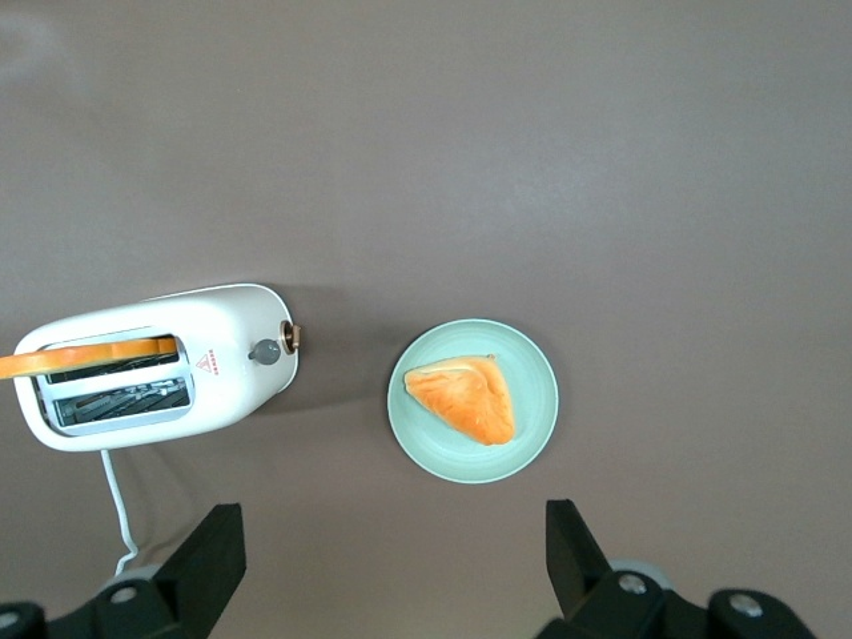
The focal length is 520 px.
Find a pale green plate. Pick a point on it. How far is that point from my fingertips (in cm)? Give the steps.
Where the fingertips would meet: at (399, 497), depth ≈ 15.5 cm
Pale green plate: at (447, 453), depth ≈ 62.6 cm
Ahead = object depth − fingertip depth = 62.6 − 15.5 = 47.1 cm
Right of the fingertips ≈ 2.9 cm
Down from the fingertips ≈ 10.8 cm
Distance = √(ahead² + right² + down²) = √(47.1² + 2.9² + 10.8²) = 48.4 cm
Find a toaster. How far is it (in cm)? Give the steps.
Position in the image: (234, 358)
Edges: (145, 301), (173, 438)
Span in pixels = √((173 − 145)² + (438 − 301)²) = 140 px
Actual span ≈ 12.9 cm
Depth = focal length × actual span ÷ span in pixels = 520 × 12.9 ÷ 140 = 47.9 cm
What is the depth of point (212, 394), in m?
0.47
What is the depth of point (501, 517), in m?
0.64
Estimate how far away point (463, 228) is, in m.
0.60
